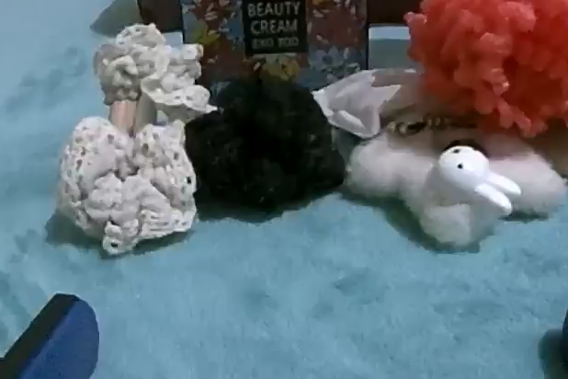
Q1. in this photo, which way does the patterned tin at x=273, y=2 have to slide to end up at the cream crochet scrunchie at x=130, y=177: right or left?
A1. Left

Q2. which direction does the black scrunchie at x=264, y=158 need to be dragged to reach the white rabbit plush, right or left?
A2. Right

Q3. Is the width of the black scrunchie at x=264, y=158 under 3 inches? Yes or no?
A3. Yes

Q4. Taking the orange pompom as the reference point, is the cream crochet scrunchie at x=130, y=177 to the right or to the left in the picture?
A4. Left

